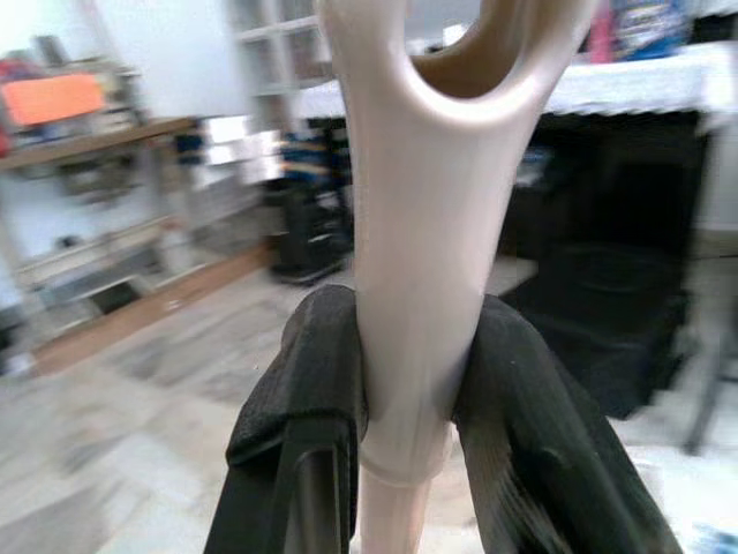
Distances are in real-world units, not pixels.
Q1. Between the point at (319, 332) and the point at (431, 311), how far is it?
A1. 2.0 centimeters

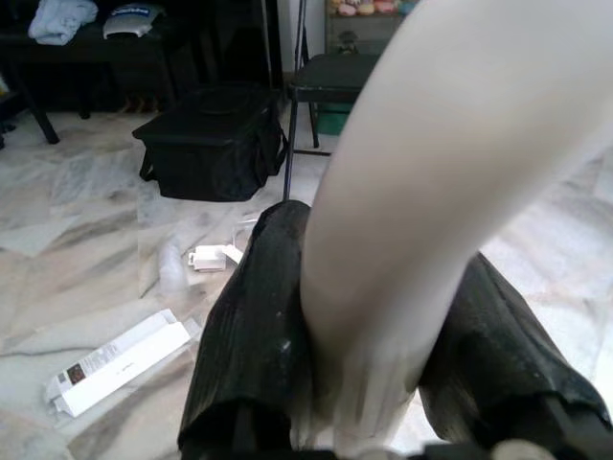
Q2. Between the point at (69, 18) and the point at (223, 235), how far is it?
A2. 94.3 centimeters

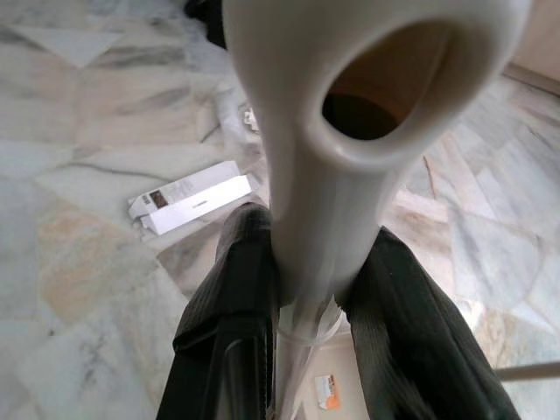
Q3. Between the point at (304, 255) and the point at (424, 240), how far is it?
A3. 104.1 centimeters

